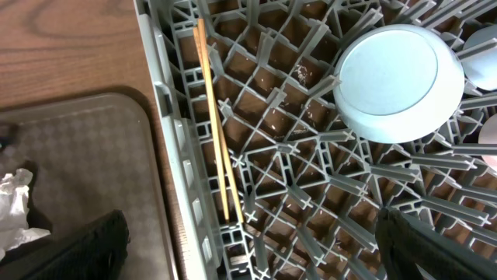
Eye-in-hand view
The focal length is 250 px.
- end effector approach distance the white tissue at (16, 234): 15.4 centimetres
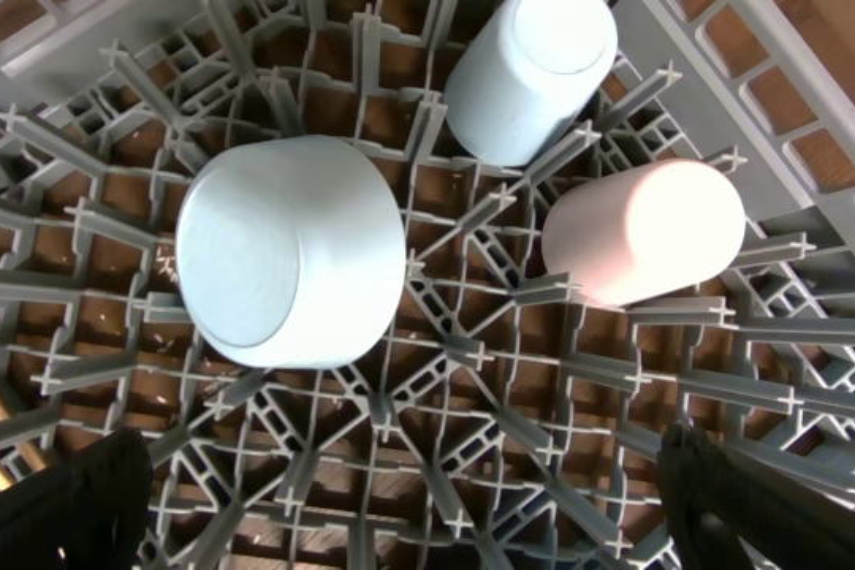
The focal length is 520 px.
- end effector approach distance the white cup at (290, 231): 12.4 centimetres
